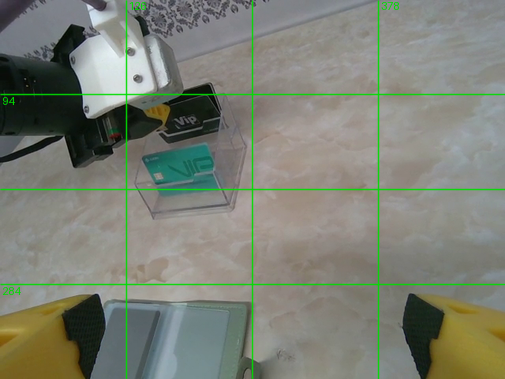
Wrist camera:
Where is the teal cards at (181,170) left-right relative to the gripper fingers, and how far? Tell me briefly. Roughly 7.8 cm left for the teal cards at (181,170).
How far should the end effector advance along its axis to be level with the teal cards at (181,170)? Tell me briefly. Approximately 25.1 cm.
